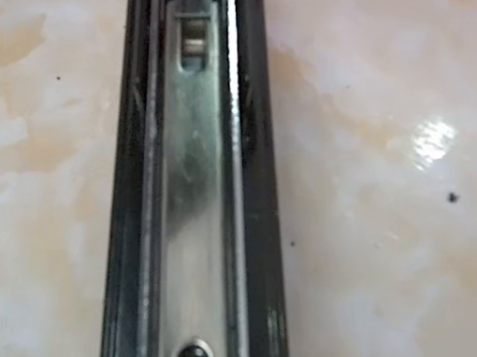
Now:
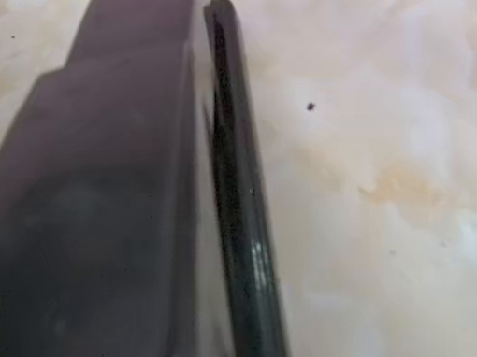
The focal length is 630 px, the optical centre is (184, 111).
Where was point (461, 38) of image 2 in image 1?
out of view
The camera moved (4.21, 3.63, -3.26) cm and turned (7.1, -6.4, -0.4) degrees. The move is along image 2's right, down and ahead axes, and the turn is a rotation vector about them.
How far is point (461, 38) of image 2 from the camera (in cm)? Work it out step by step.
In image 1: out of view, so can't triangulate
Depth ≈ 16.5 cm
